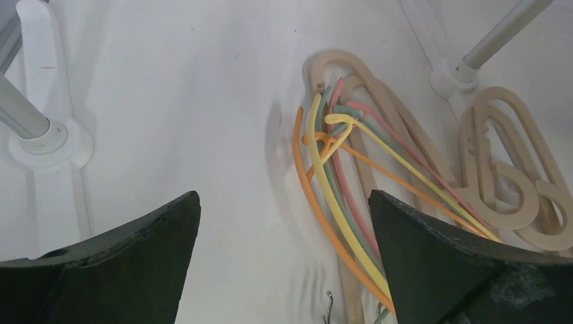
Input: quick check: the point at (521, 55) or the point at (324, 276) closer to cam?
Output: point at (324, 276)
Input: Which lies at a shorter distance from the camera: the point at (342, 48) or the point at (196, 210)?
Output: point at (196, 210)
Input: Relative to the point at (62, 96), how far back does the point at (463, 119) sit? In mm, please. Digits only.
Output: 67
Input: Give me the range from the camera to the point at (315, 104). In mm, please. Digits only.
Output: 333
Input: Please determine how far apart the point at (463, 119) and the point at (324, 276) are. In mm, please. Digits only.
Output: 265
